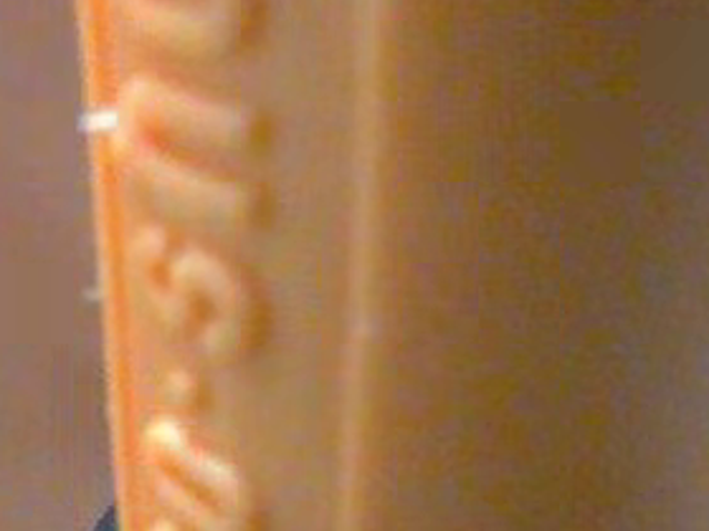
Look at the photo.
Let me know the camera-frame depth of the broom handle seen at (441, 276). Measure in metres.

0.049 metres.

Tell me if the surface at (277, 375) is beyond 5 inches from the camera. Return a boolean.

False

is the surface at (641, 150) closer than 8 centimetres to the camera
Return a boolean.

True

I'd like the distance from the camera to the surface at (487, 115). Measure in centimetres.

4.5 centimetres.

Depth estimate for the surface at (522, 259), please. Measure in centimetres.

4.8 centimetres.

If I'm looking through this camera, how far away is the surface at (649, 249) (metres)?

0.047 metres.

